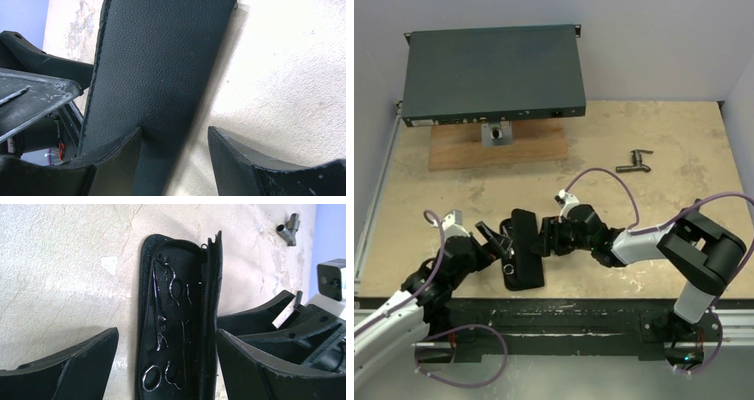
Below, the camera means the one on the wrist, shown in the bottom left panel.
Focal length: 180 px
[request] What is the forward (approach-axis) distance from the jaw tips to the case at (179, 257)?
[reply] 10.4 cm
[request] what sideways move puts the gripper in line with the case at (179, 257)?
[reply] 1.3 cm to the right
